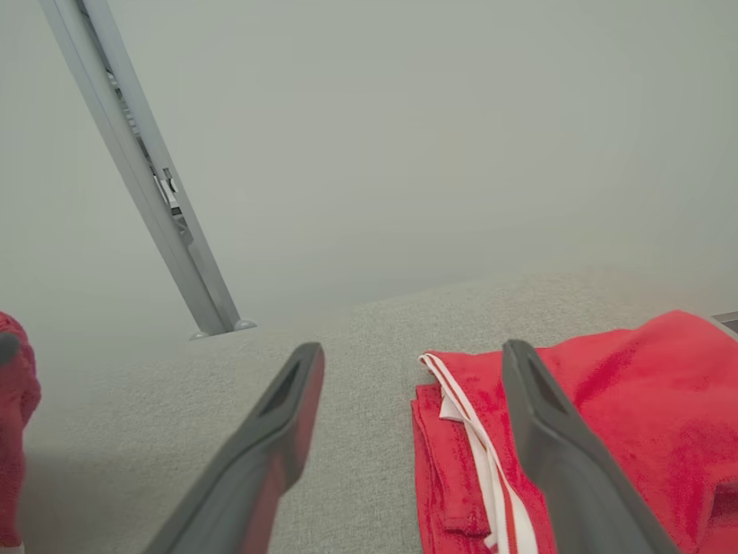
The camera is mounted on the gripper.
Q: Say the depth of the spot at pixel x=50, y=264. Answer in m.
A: approx. 0.714 m
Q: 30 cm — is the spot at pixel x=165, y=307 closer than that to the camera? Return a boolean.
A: false
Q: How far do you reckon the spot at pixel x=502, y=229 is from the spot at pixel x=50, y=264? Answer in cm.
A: approx. 70.2 cm
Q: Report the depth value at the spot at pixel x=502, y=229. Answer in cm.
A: approx. 69.9 cm
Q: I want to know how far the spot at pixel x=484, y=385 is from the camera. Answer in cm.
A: approx. 25.6 cm
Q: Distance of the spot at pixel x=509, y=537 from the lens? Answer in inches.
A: approx. 6.4 in
